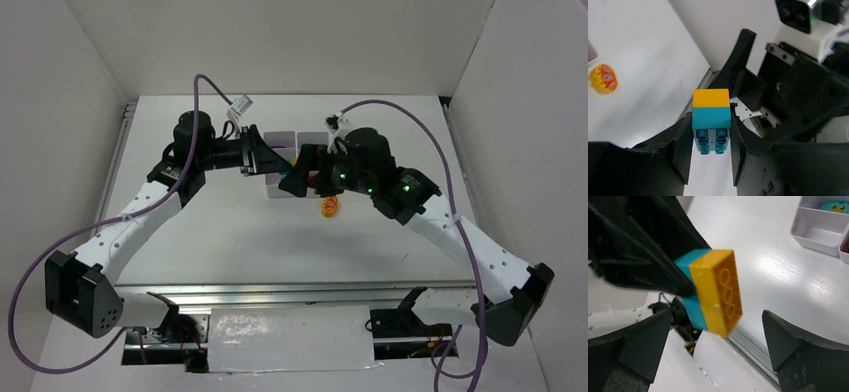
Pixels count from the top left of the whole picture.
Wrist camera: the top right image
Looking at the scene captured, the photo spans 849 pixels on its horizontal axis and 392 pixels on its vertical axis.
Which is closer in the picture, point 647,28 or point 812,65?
point 812,65

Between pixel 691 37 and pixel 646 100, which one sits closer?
pixel 646 100

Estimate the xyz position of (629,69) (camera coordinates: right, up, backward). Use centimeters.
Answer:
(-24.1, 8.1, -43.0)

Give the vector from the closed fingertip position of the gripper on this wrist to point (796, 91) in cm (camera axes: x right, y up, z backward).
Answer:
(8.8, 2.5, -1.9)

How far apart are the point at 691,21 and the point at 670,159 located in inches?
29.50

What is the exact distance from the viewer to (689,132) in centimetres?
11.7

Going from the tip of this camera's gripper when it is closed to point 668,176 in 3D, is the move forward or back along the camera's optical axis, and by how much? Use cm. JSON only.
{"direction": "back", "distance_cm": 8.0}

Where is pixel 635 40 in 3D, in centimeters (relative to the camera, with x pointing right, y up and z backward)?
(-24.3, 17.4, -46.7)

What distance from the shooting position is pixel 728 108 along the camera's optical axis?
0.137 meters

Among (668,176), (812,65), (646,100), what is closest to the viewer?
(668,176)

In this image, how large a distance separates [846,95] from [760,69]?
11.1cm

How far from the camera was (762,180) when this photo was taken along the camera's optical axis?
0.163 feet

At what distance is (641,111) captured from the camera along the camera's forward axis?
43.2cm

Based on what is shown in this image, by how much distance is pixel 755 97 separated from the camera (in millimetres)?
220

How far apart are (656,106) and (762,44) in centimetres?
50.1

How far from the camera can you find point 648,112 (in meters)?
0.449

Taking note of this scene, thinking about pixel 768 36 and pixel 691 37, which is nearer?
pixel 768 36

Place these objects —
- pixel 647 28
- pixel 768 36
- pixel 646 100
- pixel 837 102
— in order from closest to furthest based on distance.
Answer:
pixel 837 102, pixel 646 100, pixel 647 28, pixel 768 36

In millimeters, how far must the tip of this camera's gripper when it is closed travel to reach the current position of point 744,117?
409

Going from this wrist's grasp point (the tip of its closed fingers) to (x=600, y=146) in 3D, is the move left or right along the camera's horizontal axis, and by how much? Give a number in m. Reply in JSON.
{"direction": "left", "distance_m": 0.019}

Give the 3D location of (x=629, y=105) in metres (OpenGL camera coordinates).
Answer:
(-0.228, -0.017, -0.407)

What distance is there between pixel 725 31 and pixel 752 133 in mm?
681

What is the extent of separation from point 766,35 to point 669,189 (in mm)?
695

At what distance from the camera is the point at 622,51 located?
1.392 feet

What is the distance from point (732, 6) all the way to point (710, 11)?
9.4 centimetres

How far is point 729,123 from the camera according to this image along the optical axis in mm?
130

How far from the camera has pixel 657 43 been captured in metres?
0.534
